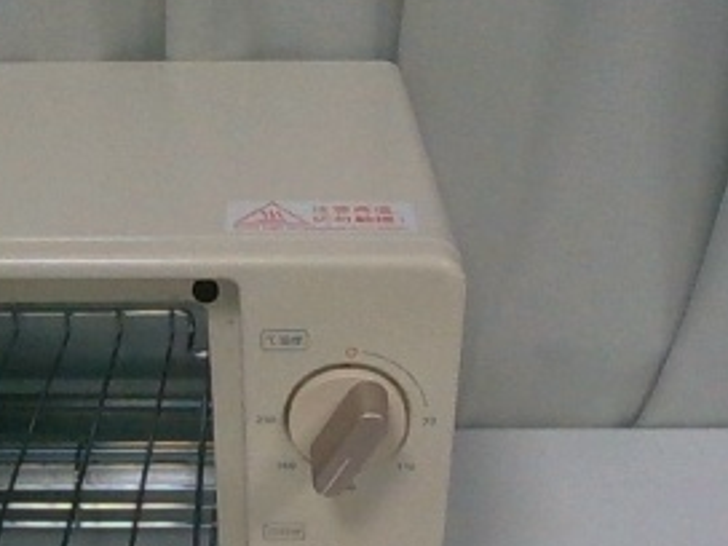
**Planning a pinch grasp on one of the knobs: how wide is it in cm? Just the number.**
3.4

